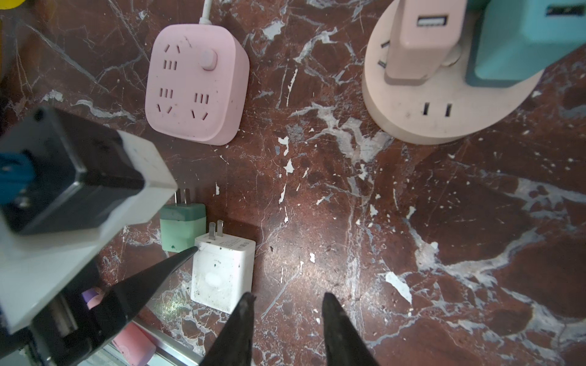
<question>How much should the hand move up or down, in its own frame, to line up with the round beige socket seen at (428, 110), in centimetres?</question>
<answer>6.7 up</answer>
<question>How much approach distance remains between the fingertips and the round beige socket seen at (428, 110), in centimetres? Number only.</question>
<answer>8.0</answer>
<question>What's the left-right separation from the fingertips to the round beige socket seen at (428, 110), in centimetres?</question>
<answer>9.7 right</answer>
